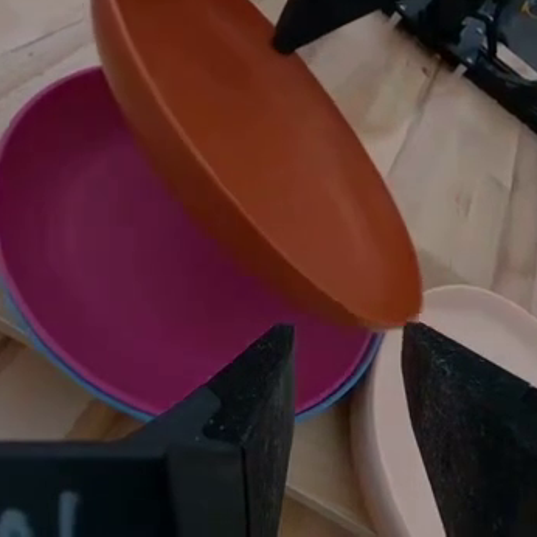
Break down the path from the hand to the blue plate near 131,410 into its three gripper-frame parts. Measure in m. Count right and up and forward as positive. [-0.078, -0.061, +0.061]
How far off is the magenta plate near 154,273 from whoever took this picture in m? 0.240
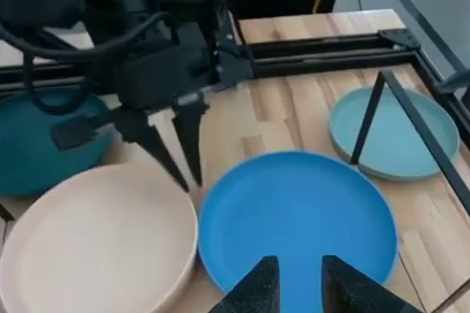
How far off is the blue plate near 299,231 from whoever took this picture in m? 0.387
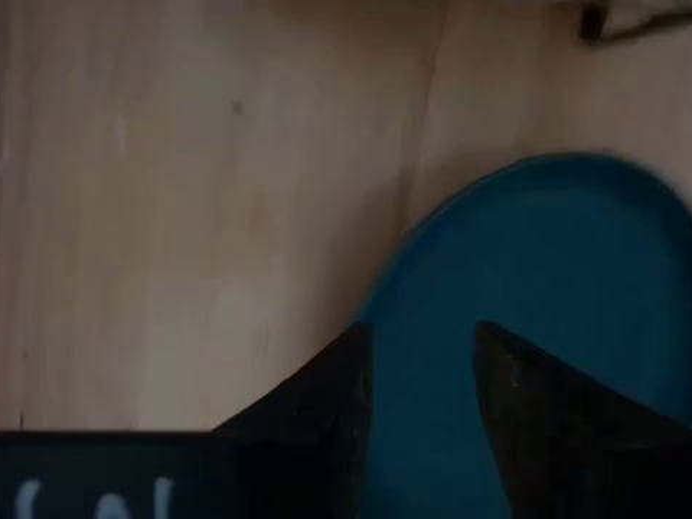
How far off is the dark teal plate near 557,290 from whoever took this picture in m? 0.217
